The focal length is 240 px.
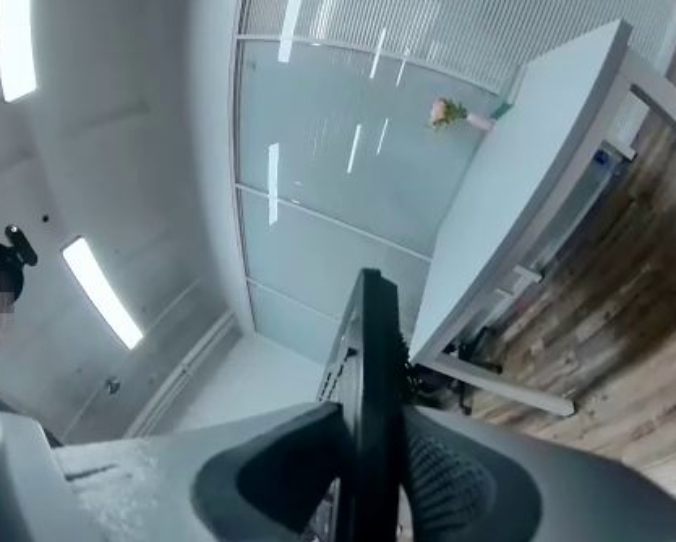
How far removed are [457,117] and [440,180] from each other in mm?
398

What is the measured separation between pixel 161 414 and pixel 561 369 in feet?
12.427

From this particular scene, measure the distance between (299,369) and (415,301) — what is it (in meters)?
2.049

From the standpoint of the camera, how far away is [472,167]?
42.81 inches

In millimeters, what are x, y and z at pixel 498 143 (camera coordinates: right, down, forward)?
(570, -475, 727)

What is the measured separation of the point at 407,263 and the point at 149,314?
3370 mm

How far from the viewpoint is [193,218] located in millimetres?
2514

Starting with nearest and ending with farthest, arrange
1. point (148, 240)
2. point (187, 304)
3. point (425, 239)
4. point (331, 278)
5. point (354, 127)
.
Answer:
point (354, 127) → point (425, 239) → point (331, 278) → point (148, 240) → point (187, 304)

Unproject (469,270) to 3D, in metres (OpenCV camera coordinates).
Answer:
(0.336, -0.005, 0.575)

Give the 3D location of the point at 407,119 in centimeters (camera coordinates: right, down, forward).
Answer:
(36.7, -84.5, 120.5)

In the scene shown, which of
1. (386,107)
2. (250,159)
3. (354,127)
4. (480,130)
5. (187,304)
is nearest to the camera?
(480,130)

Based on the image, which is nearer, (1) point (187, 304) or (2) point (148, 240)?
(2) point (148, 240)

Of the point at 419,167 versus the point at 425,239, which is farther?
the point at 425,239

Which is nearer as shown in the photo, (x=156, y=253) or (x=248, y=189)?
(x=248, y=189)

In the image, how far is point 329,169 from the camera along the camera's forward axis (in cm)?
158.8

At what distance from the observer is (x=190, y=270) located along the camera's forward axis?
3.197 meters

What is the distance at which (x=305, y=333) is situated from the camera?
2925 mm

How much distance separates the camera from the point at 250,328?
3499mm

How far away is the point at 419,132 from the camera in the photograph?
122.3cm

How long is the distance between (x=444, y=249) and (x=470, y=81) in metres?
0.881

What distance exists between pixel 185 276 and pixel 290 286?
1.965m

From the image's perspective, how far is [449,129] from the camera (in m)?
1.140

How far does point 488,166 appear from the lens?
2.505ft
